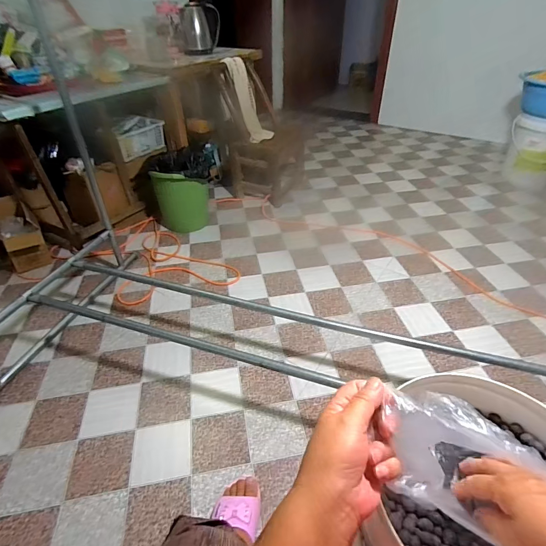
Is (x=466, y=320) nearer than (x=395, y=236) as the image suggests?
Yes

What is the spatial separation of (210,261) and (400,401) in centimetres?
118.5

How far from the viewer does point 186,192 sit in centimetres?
148.5

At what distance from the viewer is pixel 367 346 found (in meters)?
1.079

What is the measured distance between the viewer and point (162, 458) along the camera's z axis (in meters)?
0.829

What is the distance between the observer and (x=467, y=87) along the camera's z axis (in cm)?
227.1

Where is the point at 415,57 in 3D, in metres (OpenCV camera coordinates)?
(0.951, -1.438, 2.329)

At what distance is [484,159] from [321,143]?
1.019 meters

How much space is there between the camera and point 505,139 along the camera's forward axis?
2.289 metres

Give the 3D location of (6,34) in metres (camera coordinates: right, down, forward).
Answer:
(-1.048, -0.938, 1.367)

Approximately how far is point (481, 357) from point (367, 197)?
1179mm

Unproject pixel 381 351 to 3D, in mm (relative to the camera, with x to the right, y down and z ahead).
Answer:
(330, 239, 1061)

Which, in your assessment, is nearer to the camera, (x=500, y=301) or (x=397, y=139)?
(x=500, y=301)

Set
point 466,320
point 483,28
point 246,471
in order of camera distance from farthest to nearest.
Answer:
point 483,28 → point 466,320 → point 246,471

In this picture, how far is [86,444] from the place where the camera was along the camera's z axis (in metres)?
0.856

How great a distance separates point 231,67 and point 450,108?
1635 mm

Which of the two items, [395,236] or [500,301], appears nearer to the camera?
[500,301]

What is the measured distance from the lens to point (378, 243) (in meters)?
1.509

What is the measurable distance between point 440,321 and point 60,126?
1759 millimetres

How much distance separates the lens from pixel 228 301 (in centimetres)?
100.4

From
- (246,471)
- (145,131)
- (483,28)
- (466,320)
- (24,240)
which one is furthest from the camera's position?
(483,28)

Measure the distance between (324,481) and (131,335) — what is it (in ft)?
3.207

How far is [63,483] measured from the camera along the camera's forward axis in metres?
0.783
